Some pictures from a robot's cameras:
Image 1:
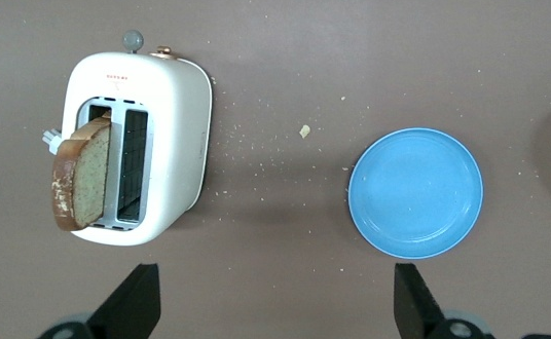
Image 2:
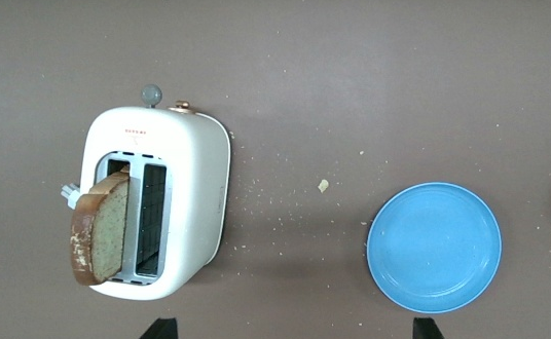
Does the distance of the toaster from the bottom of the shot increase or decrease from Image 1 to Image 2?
decrease
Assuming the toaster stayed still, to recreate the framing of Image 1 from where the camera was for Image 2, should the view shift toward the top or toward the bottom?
toward the bottom
